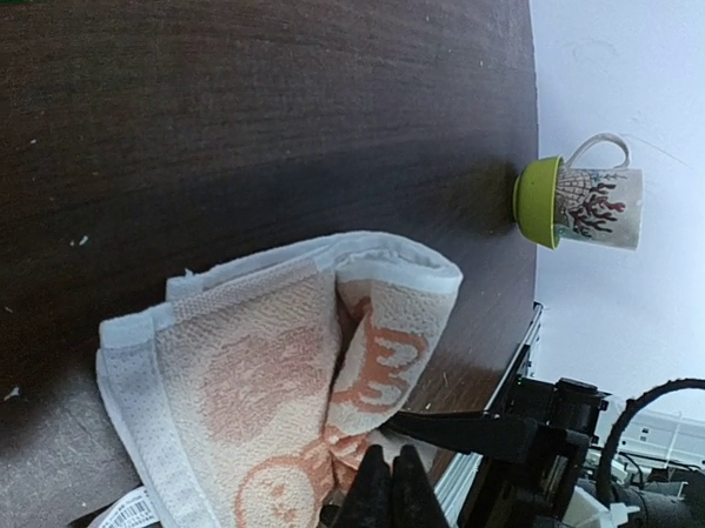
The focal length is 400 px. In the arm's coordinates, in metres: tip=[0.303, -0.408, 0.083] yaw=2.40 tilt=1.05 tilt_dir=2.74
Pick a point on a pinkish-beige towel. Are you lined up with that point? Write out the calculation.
Pinkish-beige towel: at (250, 389)
Where the gripper would land if lowered straight down: (241, 398)
Error right in the picture ≈ 0.004 m
Error up in the picture ≈ 0.002 m
Picture right, in the arm's axes = (cos(yaw), sin(yaw)) = (cos(2.40), sin(2.40)) = (-0.737, 0.675)
Picture up, in the arm's axes = (-sin(yaw), cos(yaw)) = (-0.675, -0.737)
Move = error right × picture right + error up × picture up = 0.004 × (-0.737, 0.675) + 0.002 × (-0.675, -0.737) = (-0.004, 0.001) m
Goal = tip + move = (0.303, -0.408) + (-0.004, 0.001) = (0.299, -0.407) m
Distance to move = √((-0.004)² + 0.001²) = 0.004 m
Lined up (within 0.02 m)? 0.004 < 0.02, so yes
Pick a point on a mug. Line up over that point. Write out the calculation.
Mug: at (597, 201)
Where the gripper would land if lowered straight down: (241, 398)
Error right in the picture ≈ 0.364 m
Error up in the picture ≈ 0.075 m
Picture right, in the arm's axes = (cos(yaw), sin(yaw)) = (cos(2.40), sin(2.40)) = (-0.737, 0.675)
Picture up, in the arm's axes = (-sin(yaw), cos(yaw)) = (-0.675, -0.737)
Move = error right × picture right + error up × picture up = 0.364 × (-0.737, 0.675) + 0.075 × (-0.675, -0.737) = (-0.319, 0.190) m
Goal = tip + move = (0.303, -0.408) + (-0.319, 0.190) = (-0.016, -0.218) m
Distance to move = √((-0.319)² + 0.190²) = 0.371 m
Lined up before the move (within 0.02 m)? 0.371 ≥ 0.02, so no
